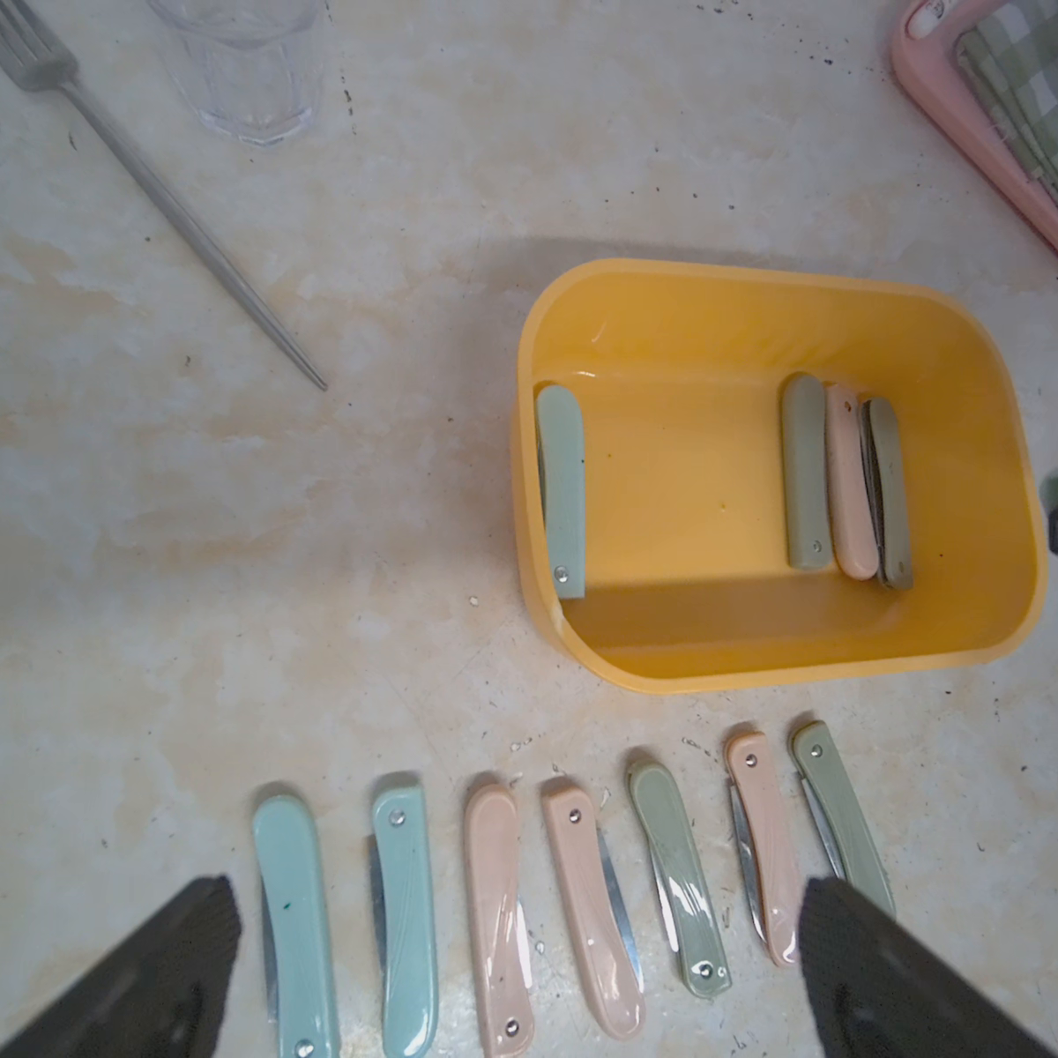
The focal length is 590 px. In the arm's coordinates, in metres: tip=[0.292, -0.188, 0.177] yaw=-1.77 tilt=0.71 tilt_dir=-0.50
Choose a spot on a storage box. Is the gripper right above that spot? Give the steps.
Storage box: pixel (777, 279)
Spot straight below the gripper: (391, 752)
Offset right in the picture ≈ 0.153 m
Offset up in the picture ≈ 0.188 m
Picture right, in the arm's axes = (cos(yaw), sin(yaw)) = (cos(-1.77), sin(-1.77)) = (-0.198, -0.980)
Picture up, in the arm's axes = (-sin(yaw), cos(yaw)) = (0.980, -0.198)
Move = offset right × picture right + offset up × picture up = 0.153 × (-0.198, -0.980) + 0.188 × (0.980, -0.198) = (0.154, -0.187) m
Goal = tip + move = (0.292, -0.188) + (0.154, -0.187) = (0.446, -0.375) m
Distance to move = √(0.154² + (-0.187)²) = 0.242 m
Lined up (within 0.02 m)? 0.242 ≥ 0.02, so no
